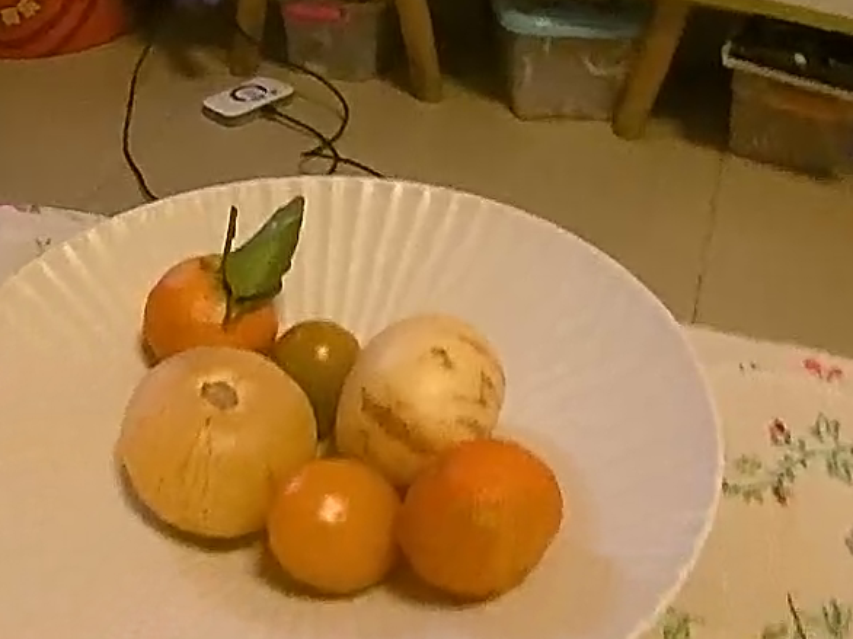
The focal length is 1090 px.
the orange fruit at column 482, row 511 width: 4 cm
